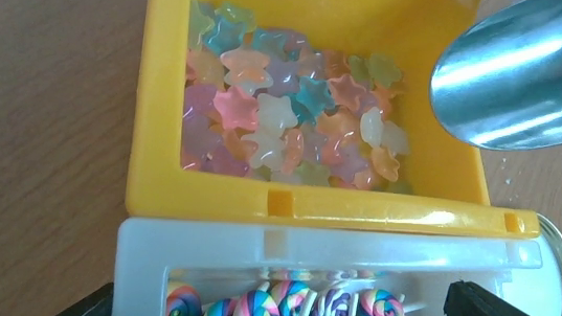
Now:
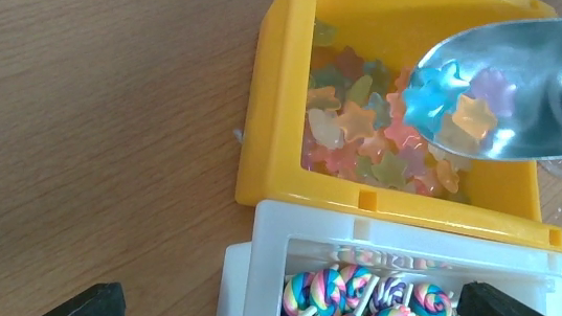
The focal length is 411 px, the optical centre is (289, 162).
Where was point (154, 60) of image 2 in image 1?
[18, 78]
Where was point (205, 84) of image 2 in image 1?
[94, 97]
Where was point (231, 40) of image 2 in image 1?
[118, 37]
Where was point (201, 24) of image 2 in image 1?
[74, 23]
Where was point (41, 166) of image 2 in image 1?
out of view
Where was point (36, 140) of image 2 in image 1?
out of view
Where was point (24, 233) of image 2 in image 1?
out of view
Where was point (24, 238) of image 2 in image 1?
out of view
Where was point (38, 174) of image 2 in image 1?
out of view
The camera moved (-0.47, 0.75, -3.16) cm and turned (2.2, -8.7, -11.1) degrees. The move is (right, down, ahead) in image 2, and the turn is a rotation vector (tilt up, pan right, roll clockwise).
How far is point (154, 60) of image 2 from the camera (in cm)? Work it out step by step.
Same point in image 1: (18, 78)
Lens distortion: small
Without the rotation = (18, 78) rotated by (-2.2, 8.7, 11.1) degrees = (119, 60)
Disparity in x = 119 − 154 = -35 px
Pixels from centre = 119 − 289 = -170 px
Depth = (focal length × move right − pixels from centre × move ahead) / disparity = (411 × (-0.47) − (-170) × (-3.16)) / (-35) = (-193.17 − 537.2) / (-35) = -730.37 / (-35) = 20.9 cm
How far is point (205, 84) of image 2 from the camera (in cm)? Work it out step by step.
Same point in image 1: (94, 97)
Lens distortion: small
Without the rotation = (94, 97) rotated by (-2.2, 8.7, 11.1) degrees = (180, 88)
Disparity in x = 180 − 205 = -25 px
Pixels from centre = 180 − 289 = -109 px
Depth = (focal length × move right − pixels from centre × move ahead) / disparity = (411 × (-0.47) − (-109) × (-3.16)) / (-25) = (-193.17 − 344.44) / (-25) = -537.61 / (-25) = 21.5 cm
